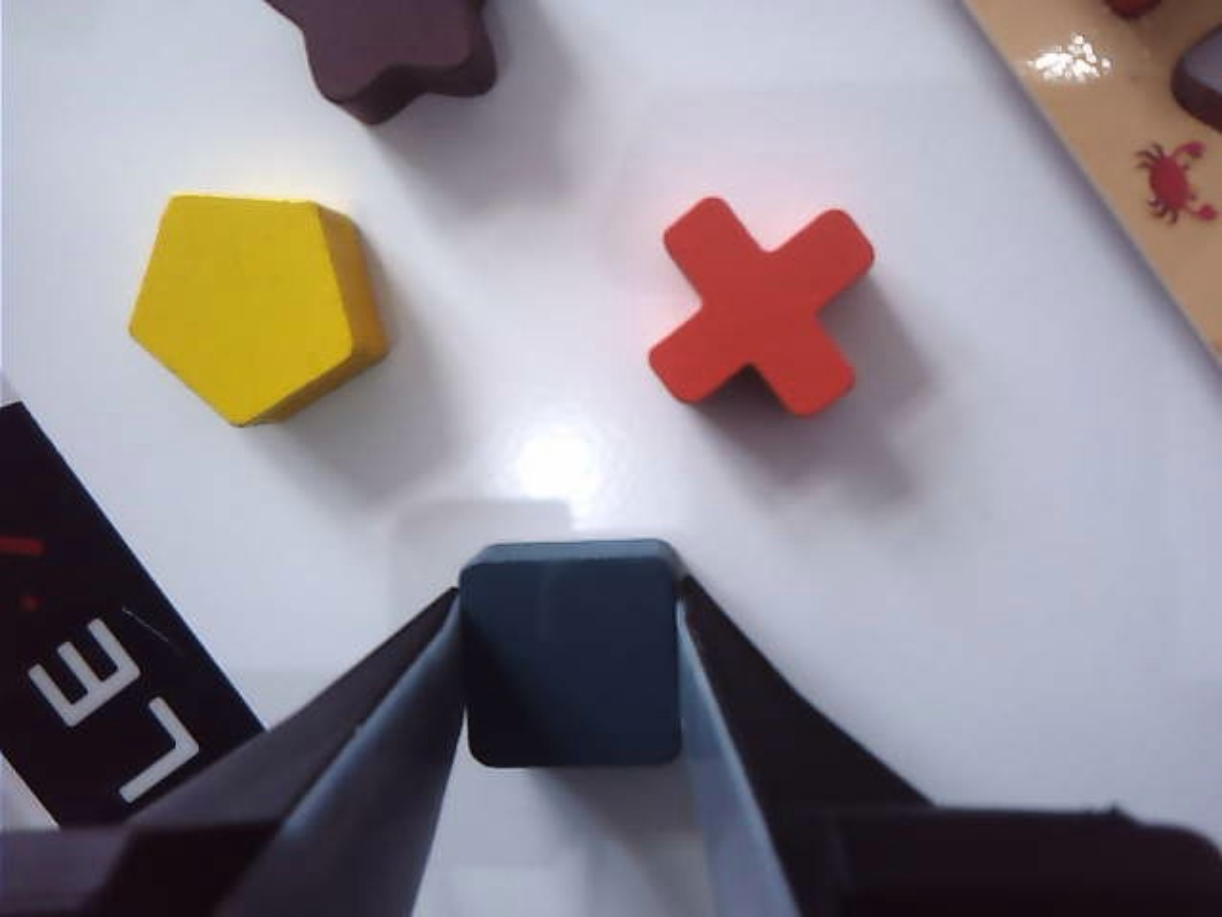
[request] If this photo were printed across a two-page spread, which page would the yellow pentagon be on, left or right?
[reply] left
[request] If we keep only the pixel columns to the left of the yellow pentagon's center, is the red plus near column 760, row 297's center kept?
[reply] no
[request] With pixel rows counted downward from the top edge, which has the smaller row number, the yellow pentagon or the brown star block near column 379, row 52?
[reply] the brown star block
[request] Starting above the brown star block near column 379, row 52, does the gripper need to move right in the image to reach the red plus?
[reply] yes
